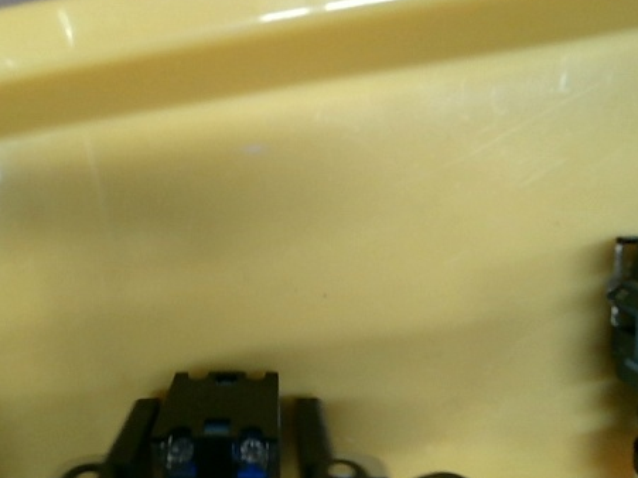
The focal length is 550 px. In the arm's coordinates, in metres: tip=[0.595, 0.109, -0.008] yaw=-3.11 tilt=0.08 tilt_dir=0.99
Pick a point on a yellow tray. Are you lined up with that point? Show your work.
Yellow tray: pixel (352, 170)
Going straight down, the gripper lands at: (227, 429)
Offset right in the picture ≈ 0.034 m
Offset up in the picture ≈ 0.077 m
Picture right, in the arm's axes = (cos(yaw), sin(yaw)) = (cos(-3.11), sin(-3.11)) = (-1.000, -0.032)
Picture up, in the arm's axes = (-sin(yaw), cos(yaw)) = (0.032, -1.000)
Move = offset right × picture right + offset up × picture up = 0.034 × (-1.000, -0.032) + 0.077 × (0.032, -1.000) = (-0.032, -0.078) m
New position = tip + move = (0.595, 0.109) + (-0.032, -0.078) = (0.563, 0.031) m
Distance to move = √((-0.032)² + (-0.078)²) = 0.084 m
Lined up (within 0.02 m)? 0.084 ≥ 0.02, so no
